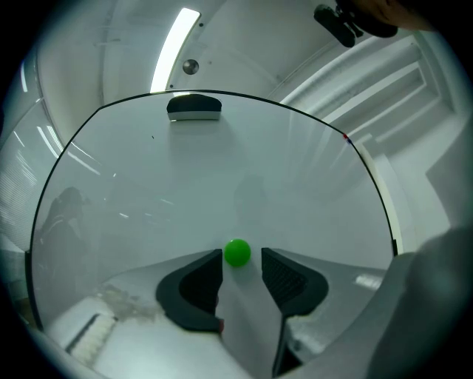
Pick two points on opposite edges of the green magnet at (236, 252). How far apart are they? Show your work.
True span ≈ 3.0 cm
Opposite edges: (227, 262), (247, 242)
Span in pixels = √((247 − 227)² + (262 − 242)²) = 28 px
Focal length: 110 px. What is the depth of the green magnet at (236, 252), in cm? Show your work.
Distance from the camera = focal length × true span ÷ span in pixels = 110 × 3.0 ÷ 28 = 11.8 cm
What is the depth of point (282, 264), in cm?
6.5
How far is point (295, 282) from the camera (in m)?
0.050
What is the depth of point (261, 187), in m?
0.165
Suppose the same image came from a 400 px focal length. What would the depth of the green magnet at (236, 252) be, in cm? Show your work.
Distance from the camera = focal length × true span ÷ span in pixels = 400 × 3.0 ÷ 28 = 42.9 cm
